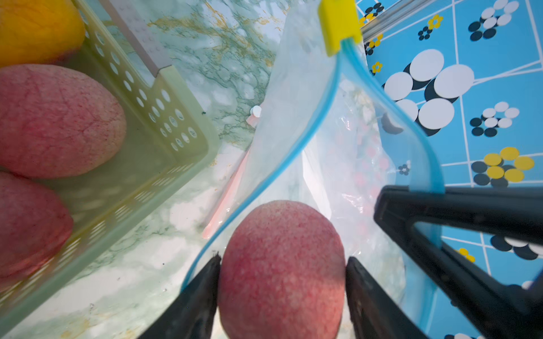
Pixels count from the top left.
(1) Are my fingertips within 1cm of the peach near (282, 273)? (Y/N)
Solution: N
